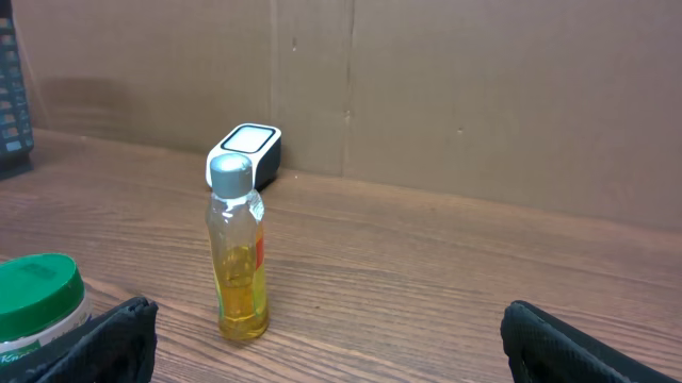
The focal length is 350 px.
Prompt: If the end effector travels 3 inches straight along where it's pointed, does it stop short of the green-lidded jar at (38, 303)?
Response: Yes.

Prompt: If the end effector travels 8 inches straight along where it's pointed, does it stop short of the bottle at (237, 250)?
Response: No.

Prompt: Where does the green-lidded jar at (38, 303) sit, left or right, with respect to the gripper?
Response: Left.

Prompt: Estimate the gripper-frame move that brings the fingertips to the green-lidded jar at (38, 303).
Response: Left by 7.8 inches / down by 3.6 inches / forward by 4.0 inches.

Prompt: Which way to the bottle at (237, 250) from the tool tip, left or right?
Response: Left.

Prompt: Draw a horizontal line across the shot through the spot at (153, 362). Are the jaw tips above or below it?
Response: Above.

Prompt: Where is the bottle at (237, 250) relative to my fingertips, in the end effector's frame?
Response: Left by 3.2 inches / down by 3.4 inches / forward by 6.1 inches.

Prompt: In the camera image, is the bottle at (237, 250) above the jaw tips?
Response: Yes.

